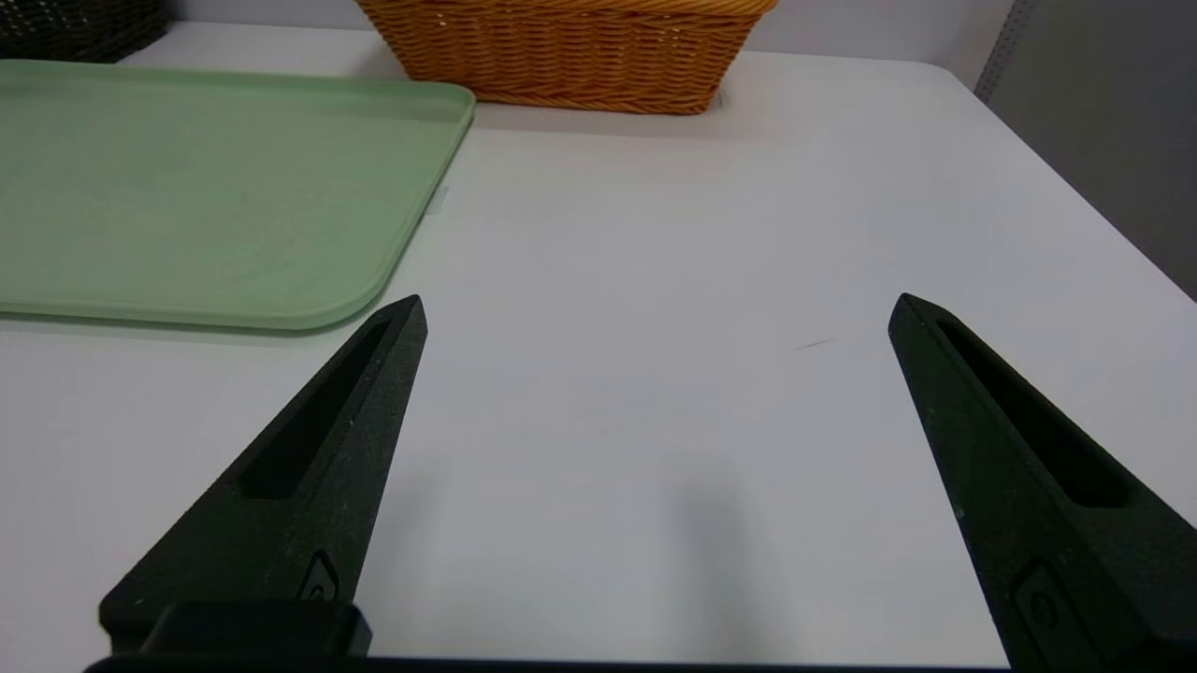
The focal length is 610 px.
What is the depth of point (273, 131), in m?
0.40
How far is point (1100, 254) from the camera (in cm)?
33.4
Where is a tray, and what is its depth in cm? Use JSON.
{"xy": [213, 193], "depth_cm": 34.3}
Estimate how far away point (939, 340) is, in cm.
9.9
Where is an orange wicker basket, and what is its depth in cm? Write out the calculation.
Pixel: (592, 54)
Opposite edges: (397, 57), (734, 57)
Size in pixels = 734 − 397 = 337 px
Actual size ≈ 23.9 cm
Depth = focal length × actual size ÷ size in pixels = 610 × 23.9 ÷ 337 = 43.3 cm
